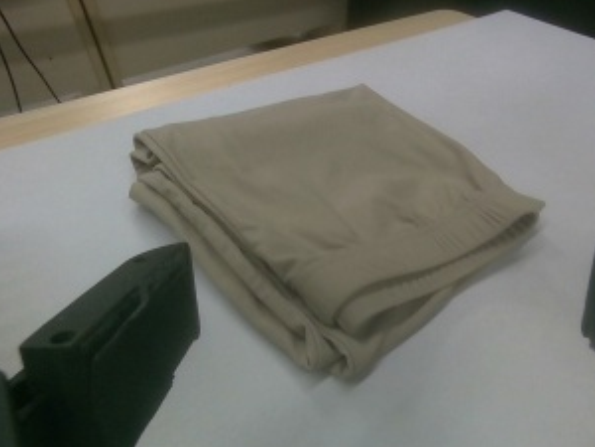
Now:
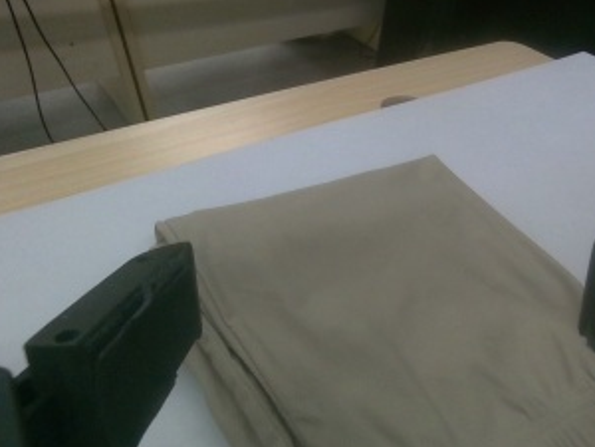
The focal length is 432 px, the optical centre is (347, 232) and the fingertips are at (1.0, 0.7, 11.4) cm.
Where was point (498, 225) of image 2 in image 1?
[410, 122]
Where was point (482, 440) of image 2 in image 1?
[377, 235]
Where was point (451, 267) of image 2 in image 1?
[368, 149]
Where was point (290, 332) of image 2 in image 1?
[239, 188]
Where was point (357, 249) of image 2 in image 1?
[293, 139]
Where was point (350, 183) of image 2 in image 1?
[289, 101]
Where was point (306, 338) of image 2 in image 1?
[251, 191]
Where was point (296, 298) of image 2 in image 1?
[245, 170]
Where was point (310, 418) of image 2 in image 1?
[250, 226]
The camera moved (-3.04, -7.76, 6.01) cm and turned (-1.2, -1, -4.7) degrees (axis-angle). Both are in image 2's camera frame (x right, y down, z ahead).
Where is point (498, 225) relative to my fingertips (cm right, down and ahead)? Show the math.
Same point in image 1: (410, 122)
Lens distortion: small
Corrected for the turn = (410, 122) rotated by (1.2, 1, 4.7) degrees = (427, 118)
Disparity in y = 118 - 225 = -107 px
Pixels from centre = 118 - 232 = -114 px
Depth = (focal length * move down - pixels from centre * move ahead) / disparity = (432 * (-7.76) - (-114) * 6.01) / (-107) = (-3352.32 - (-685.14)) / (-107) = -2667.18 / (-107) = 24.9 cm
Right of the camera = (x - centre x) * depth / focal length = (498 - 347) * 24.9 / 432 = 8.7 cm
Down from the camera = (y - centre y) * depth / focal length = (225 - 232) * 24.9 / 432 = -0.4 cm
Offset = (right, down, depth) - fingertips = (8.7, -0.4, 24.9) - (1.0, 0.7, 11.4) = (7.7, -1.1, 13.5) cm
If I closed now, would that point be between the fingertips? no
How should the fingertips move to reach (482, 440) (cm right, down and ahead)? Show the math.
Same point in image 1: (377, 235)
Lens distortion: small
Corrected for the turn = (377, 235) rotated by (1.2, 1, 4.7) degrees = (385, 229)
Disparity in y = 229 - 440 = -211 px
Pixels from centre = 229 - 232 = -3 px
Depth = (focal length * move down - pixels from centre * move ahead) / disparity = (432 * (-7.76) - (-3) * 6.01) / (-211) = (-3352.32 - (-18.03)) / (-211) = -3334.29 / (-211) = 15.8 cm
Right of the camera = (x - centre x) * depth / focal length = (482 - 347) * 15.8 / 432 = 4.9 cm
Down from the camera = (y - centre y) * depth / focal length = (440 - 232) * 15.8 / 432 = 7.6 cm
Offset = (right, down, depth) - fingertips = (4.9, 7.6, 15.8) - (1.0, 0.7, 11.4) = (3.9, 6.9, 4.4) cm
If I closed now, would that point be between the fingertips? no
